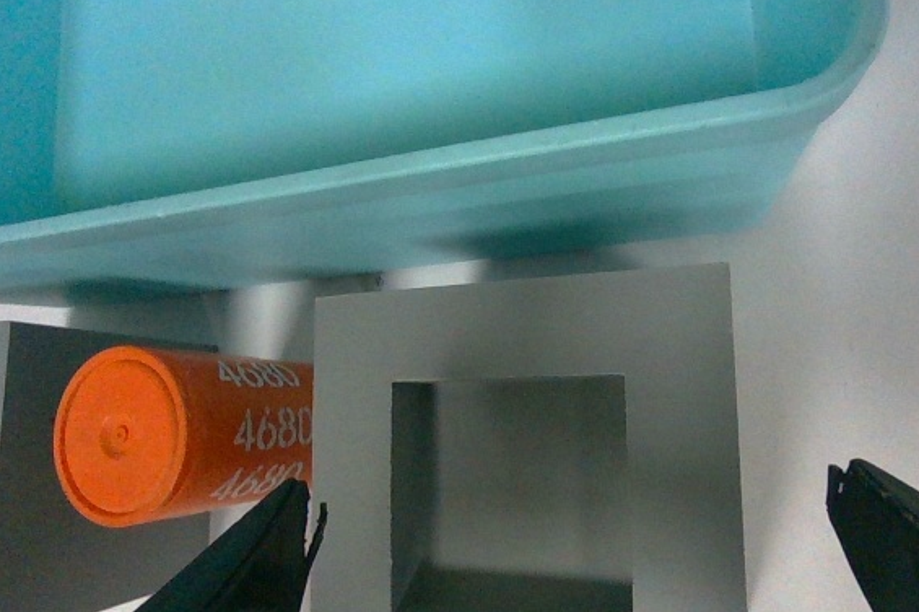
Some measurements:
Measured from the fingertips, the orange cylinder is 11 cm away.
